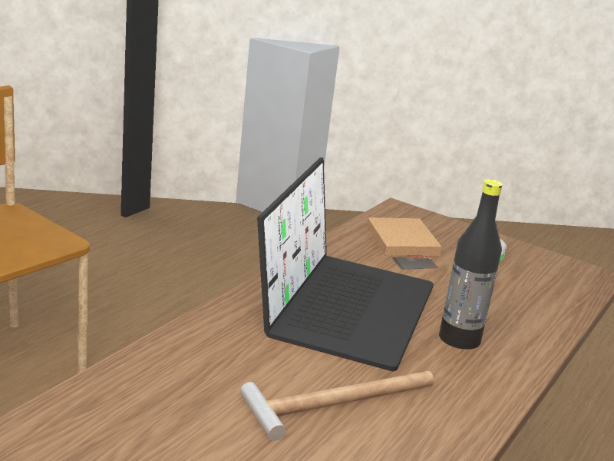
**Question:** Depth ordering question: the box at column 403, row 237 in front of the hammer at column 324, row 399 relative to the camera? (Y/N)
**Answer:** N

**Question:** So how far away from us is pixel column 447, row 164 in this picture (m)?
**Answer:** 4.25 m

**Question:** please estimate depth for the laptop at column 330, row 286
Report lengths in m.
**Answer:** 1.65 m

